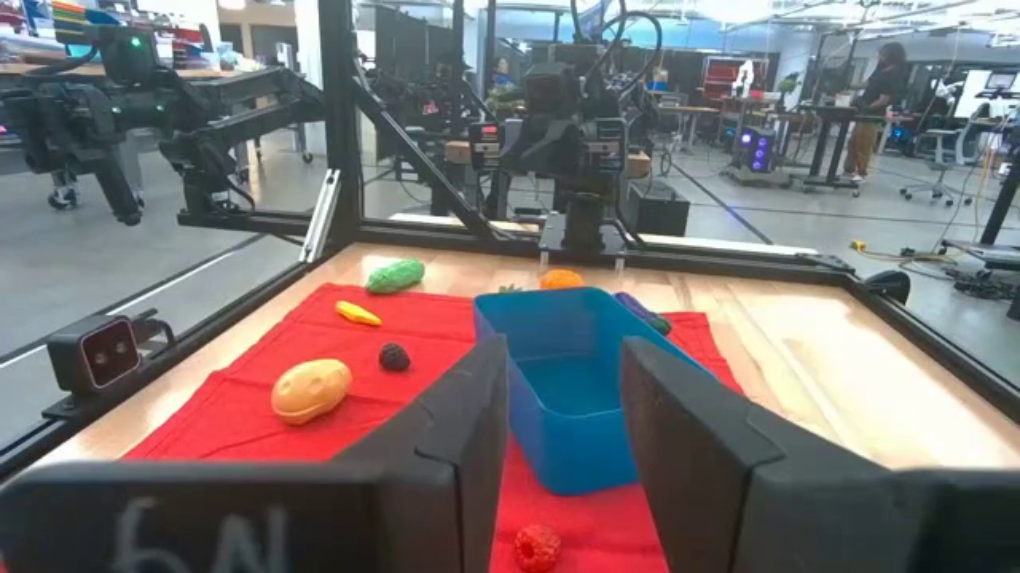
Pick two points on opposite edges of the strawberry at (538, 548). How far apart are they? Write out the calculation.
Actual span ≈ 2.4 cm
Edges: (515, 548), (560, 548)
Span in pixels = 560 − 515 = 45 px
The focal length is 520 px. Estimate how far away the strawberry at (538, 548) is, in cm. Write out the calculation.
Distance from the camera = focal length × actual span / span in pixels = 520 × 2.4 / 45 = 27.7 cm
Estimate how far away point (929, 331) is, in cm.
56.6
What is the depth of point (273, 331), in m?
0.512
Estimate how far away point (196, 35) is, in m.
3.415
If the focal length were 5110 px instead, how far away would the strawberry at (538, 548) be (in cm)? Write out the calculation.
Distance from the camera = focal length × actual span / span in pixels = 5110 × 2.4 / 45 = 272.5 cm
